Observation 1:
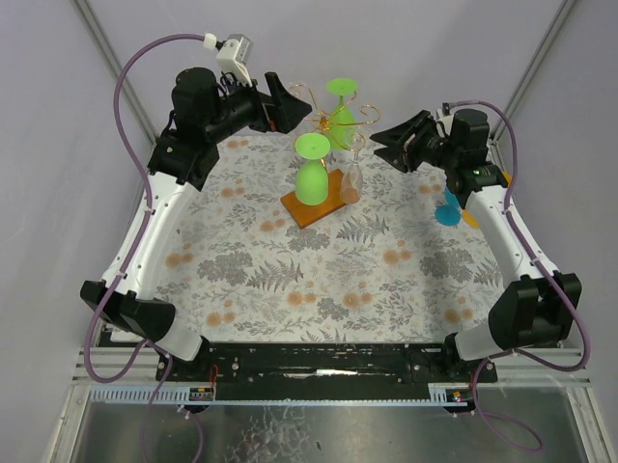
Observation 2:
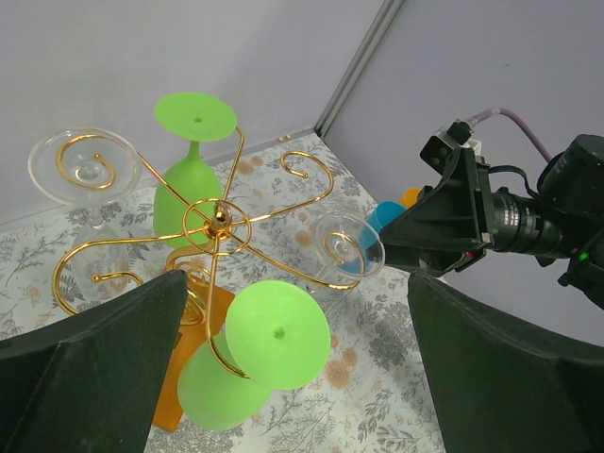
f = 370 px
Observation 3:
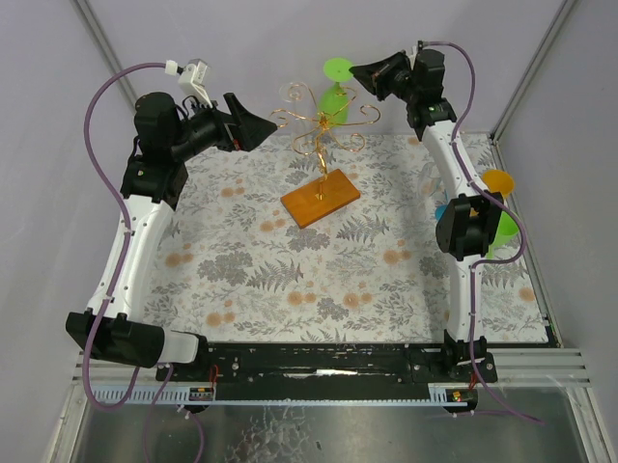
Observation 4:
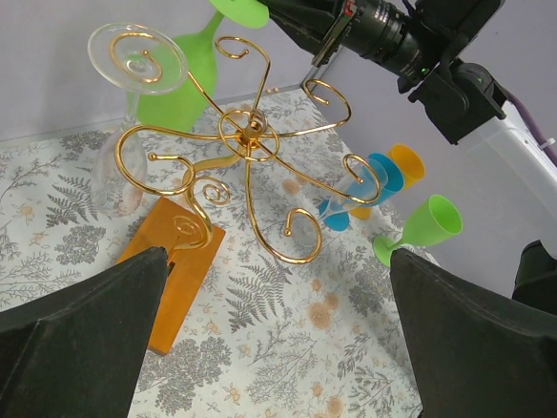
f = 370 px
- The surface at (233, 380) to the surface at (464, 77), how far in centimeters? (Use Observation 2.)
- 69.2 centimeters
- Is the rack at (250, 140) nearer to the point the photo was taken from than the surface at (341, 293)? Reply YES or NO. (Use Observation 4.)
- YES
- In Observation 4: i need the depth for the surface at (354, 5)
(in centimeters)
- 34.0 centimeters
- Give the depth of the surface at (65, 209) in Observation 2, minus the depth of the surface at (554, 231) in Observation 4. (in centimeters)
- 19.6 centimeters
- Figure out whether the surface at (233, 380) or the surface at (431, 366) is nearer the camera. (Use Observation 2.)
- the surface at (431, 366)
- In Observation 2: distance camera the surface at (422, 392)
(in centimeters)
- 65.9 centimeters
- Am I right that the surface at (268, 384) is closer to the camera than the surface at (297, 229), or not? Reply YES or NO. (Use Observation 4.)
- YES
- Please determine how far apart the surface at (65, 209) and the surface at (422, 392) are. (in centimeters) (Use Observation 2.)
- 68.6 centimeters
